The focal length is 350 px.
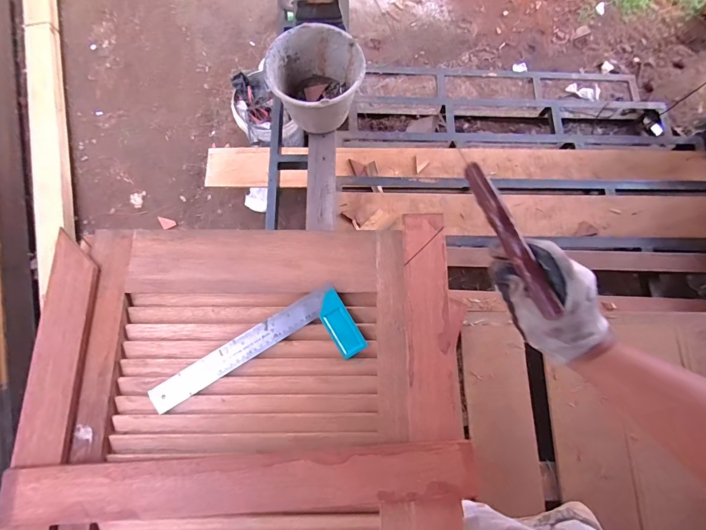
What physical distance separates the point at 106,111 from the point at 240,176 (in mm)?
929

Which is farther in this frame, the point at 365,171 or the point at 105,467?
the point at 365,171

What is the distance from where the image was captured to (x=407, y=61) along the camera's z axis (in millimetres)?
1950

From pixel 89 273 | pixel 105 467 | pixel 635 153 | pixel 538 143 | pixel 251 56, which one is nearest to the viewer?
pixel 105 467

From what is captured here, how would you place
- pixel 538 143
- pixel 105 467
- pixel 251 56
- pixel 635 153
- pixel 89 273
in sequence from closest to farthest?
pixel 105 467
pixel 89 273
pixel 635 153
pixel 538 143
pixel 251 56

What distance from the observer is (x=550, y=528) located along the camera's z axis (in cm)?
82.0

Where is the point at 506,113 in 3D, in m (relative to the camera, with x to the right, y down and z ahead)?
(0.817, -0.800, 1.865)

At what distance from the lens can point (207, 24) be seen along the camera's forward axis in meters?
1.886

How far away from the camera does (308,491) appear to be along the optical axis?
44.9 centimetres

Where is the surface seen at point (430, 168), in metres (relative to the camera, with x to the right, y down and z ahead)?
(0.340, -0.426, 1.551)

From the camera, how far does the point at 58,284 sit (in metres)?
0.513

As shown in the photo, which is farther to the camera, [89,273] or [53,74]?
[53,74]

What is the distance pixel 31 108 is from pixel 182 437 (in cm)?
210.3

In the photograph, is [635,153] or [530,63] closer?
[635,153]

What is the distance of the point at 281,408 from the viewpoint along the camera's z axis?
1.648ft

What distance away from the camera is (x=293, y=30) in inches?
39.32

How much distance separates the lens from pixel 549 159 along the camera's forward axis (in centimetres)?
153.0

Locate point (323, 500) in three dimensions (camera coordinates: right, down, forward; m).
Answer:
(-0.038, 0.302, 0.449)

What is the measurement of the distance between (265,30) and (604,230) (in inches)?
76.71

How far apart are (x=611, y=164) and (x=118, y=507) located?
1.927m

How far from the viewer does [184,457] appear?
0.457 m

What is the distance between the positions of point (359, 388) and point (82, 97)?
7.146 feet

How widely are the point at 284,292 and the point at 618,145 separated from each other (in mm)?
2124
